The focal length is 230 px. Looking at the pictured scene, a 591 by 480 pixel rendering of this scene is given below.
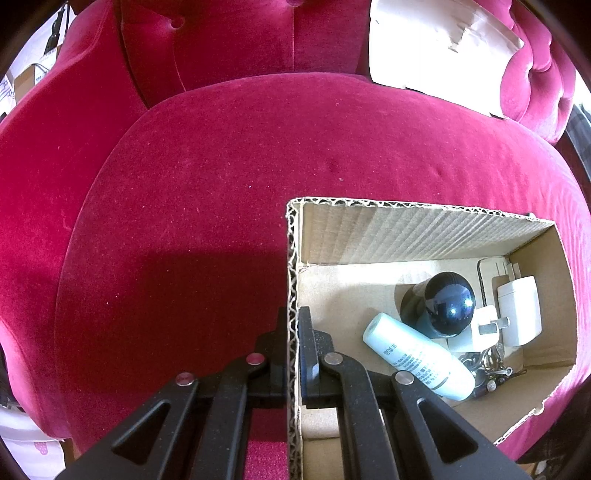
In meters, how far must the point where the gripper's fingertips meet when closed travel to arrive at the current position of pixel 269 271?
0.043

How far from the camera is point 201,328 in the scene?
0.149m

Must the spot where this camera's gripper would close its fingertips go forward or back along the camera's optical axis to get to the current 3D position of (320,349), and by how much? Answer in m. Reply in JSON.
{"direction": "back", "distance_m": 0.049}

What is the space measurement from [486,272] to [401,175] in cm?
12.1

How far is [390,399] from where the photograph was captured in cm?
5.9

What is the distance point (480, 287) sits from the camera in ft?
0.463

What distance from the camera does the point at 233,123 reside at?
0.229m

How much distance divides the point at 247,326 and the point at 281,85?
0.983 feet

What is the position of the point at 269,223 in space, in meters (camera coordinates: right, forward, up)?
(-0.018, 0.179, 0.023)

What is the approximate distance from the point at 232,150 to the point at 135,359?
0.722 ft

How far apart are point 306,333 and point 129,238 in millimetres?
198

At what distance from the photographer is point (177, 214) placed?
0.619 ft

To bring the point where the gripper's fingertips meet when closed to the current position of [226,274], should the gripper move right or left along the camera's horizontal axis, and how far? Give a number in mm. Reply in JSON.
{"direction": "left", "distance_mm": 48}

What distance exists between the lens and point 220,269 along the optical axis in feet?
0.541

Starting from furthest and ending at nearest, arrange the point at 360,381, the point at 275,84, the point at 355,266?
the point at 275,84 > the point at 355,266 > the point at 360,381

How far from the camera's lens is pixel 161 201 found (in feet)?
0.644

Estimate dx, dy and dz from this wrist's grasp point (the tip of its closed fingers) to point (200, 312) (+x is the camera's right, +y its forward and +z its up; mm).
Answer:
(-67, 23, -9)

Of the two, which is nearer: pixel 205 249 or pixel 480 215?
pixel 480 215

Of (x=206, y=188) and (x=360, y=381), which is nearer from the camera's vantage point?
(x=360, y=381)

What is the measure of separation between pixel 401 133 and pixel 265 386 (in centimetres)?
25.9

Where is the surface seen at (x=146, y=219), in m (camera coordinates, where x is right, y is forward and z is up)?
(-0.144, 0.190, 0.033)

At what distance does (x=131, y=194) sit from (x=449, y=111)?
1.437 ft

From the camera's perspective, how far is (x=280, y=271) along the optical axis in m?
0.164

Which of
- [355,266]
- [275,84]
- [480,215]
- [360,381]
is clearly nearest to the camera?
[360,381]

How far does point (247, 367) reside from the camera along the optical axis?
0.234 feet

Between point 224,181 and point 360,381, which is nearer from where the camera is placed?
point 360,381

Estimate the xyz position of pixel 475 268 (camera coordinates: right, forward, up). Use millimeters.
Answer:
(157, 149, -14)
